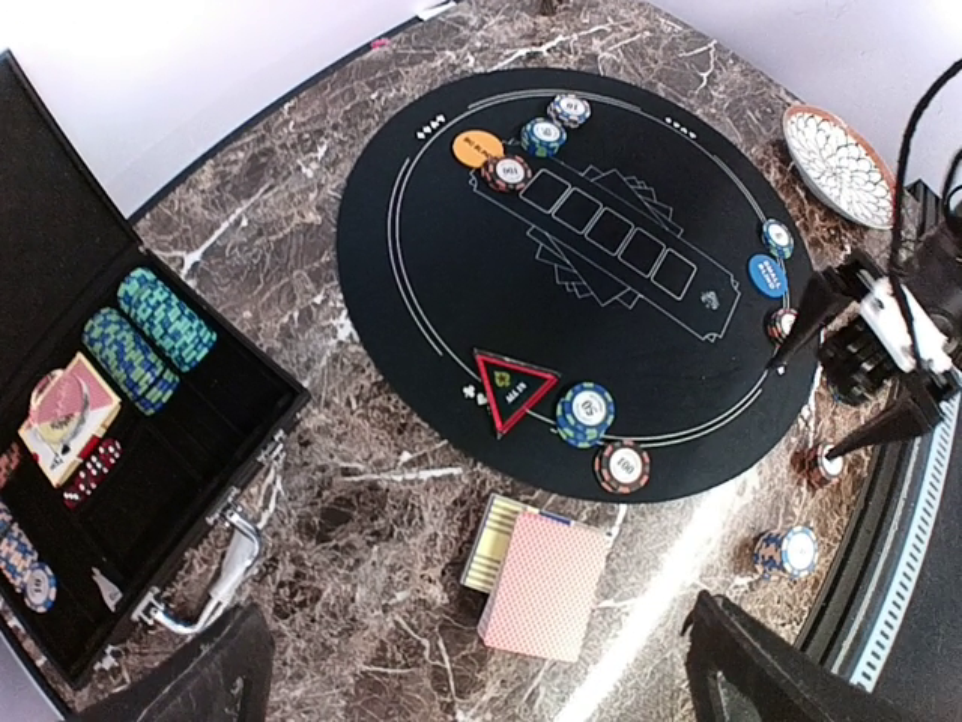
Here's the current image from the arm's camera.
Q: To get my fingers lined up with the red-edged triangle marker, which way and how far do I move sideways?
(A) right: 3.2 cm
(B) left: 3.2 cm
A: (A) right: 3.2 cm
Q: Is the black case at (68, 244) within a radius of 69 cm around the gripper fingertips?
(A) No
(B) Yes
A: (B) Yes
Q: Going 19 cm along the direction the fingers point: short of the red-edged triangle marker still?
(A) Yes
(B) No
A: (A) Yes
